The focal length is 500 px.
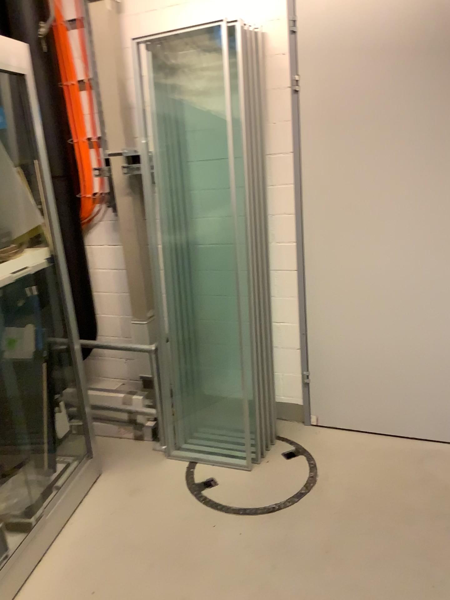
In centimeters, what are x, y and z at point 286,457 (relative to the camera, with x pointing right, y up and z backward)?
(31, -83, -252)

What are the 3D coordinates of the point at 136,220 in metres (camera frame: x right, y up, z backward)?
(-0.46, 0.39, -2.64)

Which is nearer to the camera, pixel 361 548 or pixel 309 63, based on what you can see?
pixel 361 548

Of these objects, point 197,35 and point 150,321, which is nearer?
point 197,35

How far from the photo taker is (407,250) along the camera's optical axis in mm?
2340

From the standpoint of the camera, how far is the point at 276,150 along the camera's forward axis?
2434 mm

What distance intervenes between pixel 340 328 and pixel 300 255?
429 mm

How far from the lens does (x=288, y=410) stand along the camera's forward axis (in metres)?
2.84

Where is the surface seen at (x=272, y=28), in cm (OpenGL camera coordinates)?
(22, 121, -229)

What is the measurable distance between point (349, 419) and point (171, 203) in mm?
1502

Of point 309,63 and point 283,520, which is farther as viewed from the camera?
point 309,63

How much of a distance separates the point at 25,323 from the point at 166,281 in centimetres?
69

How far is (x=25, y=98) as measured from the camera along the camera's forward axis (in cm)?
253

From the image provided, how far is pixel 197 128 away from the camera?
2.61 m

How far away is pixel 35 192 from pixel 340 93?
57.1 inches

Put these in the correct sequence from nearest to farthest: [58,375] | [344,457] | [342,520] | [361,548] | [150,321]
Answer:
[361,548] < [342,520] < [344,457] < [150,321] < [58,375]

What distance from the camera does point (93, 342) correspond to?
10.3ft

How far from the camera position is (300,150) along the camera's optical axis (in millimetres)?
2400

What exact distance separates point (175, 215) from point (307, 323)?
2.98 ft

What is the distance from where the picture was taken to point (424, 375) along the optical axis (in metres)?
2.48

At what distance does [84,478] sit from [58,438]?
26cm

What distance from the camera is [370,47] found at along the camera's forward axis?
2.16 metres

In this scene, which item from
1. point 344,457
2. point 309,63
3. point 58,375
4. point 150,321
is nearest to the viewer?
point 309,63
